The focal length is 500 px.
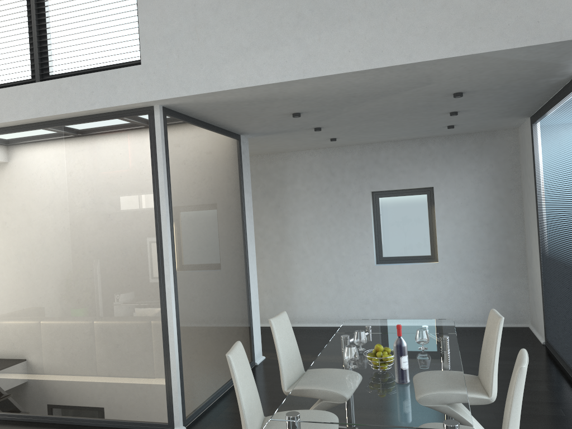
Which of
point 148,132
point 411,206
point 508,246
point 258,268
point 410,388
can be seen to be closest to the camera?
point 410,388

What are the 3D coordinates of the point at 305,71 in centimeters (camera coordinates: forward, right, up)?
(357, 14, 103)

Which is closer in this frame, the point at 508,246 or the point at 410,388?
the point at 410,388

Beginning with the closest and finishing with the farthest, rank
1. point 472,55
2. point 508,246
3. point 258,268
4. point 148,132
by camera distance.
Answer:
point 472,55 < point 148,132 < point 508,246 < point 258,268

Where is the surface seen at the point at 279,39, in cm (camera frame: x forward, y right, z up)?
(362, -5, 128)

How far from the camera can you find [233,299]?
5306mm

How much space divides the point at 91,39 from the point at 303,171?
3954 millimetres

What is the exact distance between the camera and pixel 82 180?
4311 mm

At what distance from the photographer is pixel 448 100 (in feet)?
15.3

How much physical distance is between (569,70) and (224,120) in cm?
300

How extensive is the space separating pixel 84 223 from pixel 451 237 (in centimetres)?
491

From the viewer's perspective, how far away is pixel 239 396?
2751 mm

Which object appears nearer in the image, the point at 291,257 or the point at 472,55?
the point at 472,55

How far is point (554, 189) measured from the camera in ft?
16.2

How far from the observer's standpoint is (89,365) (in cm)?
432

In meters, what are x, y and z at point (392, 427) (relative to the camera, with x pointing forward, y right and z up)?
(2.24, 0.48, -0.96)

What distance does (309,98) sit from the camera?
418 centimetres

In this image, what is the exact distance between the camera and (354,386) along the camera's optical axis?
2793 millimetres

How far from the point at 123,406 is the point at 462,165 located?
17.3 ft

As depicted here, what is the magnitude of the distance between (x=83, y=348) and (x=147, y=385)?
69 cm

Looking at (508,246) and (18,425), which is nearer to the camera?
(18,425)

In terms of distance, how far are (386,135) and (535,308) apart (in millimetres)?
2925

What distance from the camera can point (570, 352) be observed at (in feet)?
15.6
